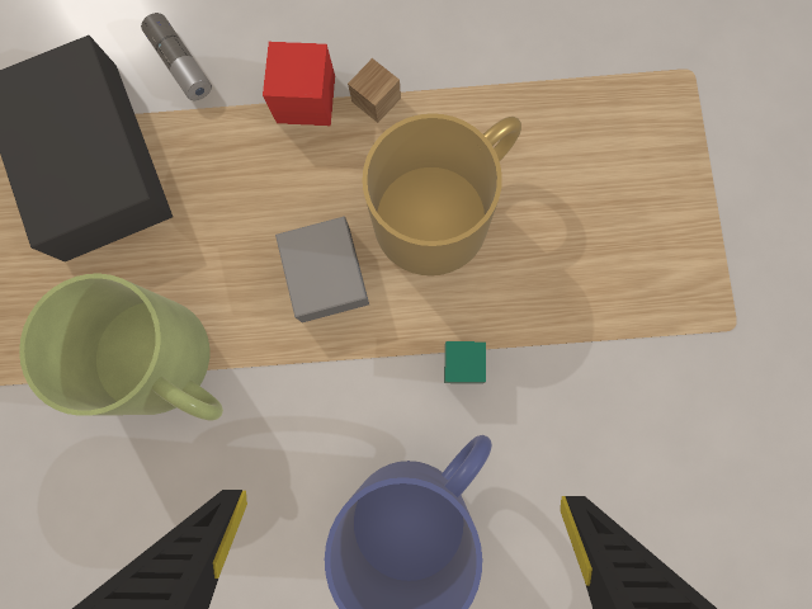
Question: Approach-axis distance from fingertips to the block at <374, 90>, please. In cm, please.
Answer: 34.6cm

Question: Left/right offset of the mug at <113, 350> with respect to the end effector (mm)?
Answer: 212mm to the left

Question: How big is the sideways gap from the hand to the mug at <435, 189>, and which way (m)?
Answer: 0.020m to the right

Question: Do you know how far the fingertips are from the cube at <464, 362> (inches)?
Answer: 10.3in

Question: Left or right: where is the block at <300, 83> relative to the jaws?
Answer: Left

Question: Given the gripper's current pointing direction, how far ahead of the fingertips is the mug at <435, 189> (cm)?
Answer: 33.1cm

